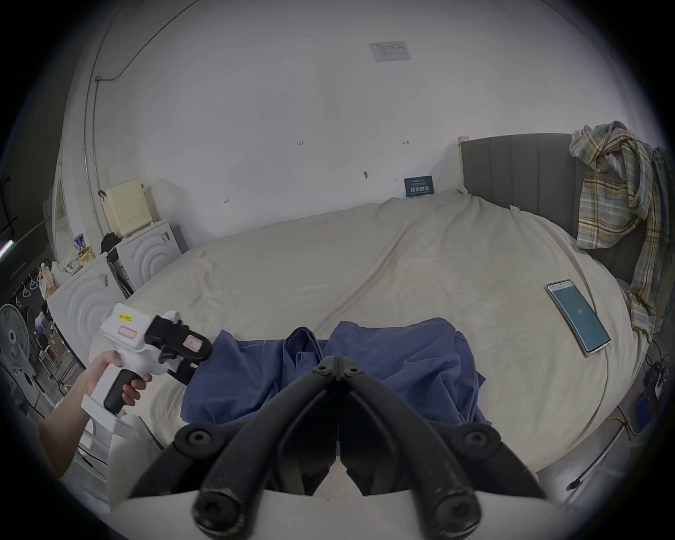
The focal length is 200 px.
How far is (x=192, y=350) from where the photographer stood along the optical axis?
0.193 m

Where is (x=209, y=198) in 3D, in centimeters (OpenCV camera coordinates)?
(-97.1, -54.8, 125.6)

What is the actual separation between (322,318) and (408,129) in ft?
3.784

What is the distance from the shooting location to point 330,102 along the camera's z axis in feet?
2.925

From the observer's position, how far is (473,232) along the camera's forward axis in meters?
0.462

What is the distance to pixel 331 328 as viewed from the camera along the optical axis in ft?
1.056

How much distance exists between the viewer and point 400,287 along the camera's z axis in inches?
14.38

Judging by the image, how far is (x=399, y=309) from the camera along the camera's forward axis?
0.321 meters

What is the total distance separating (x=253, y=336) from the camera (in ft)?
1.119

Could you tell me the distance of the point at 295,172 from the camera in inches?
44.29

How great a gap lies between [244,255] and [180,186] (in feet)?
3.943

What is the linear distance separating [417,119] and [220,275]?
4.204ft

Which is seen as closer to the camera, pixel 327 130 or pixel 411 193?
pixel 327 130

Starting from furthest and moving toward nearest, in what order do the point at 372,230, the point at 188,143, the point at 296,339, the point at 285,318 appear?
the point at 188,143
the point at 372,230
the point at 285,318
the point at 296,339

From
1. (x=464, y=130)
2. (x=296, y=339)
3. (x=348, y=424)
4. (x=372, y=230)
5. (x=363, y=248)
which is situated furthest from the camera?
(x=464, y=130)

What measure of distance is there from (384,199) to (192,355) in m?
1.194

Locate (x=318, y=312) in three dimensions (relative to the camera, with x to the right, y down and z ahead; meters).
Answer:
(-0.035, 0.078, 0.365)

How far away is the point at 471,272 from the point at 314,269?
0.369m

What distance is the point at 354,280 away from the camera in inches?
16.77

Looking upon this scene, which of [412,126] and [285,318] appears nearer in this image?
[285,318]

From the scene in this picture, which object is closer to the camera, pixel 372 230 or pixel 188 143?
pixel 372 230

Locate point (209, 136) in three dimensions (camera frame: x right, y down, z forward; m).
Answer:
(-0.909, -0.953, 1.017)

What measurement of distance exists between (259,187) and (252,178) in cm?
7.9
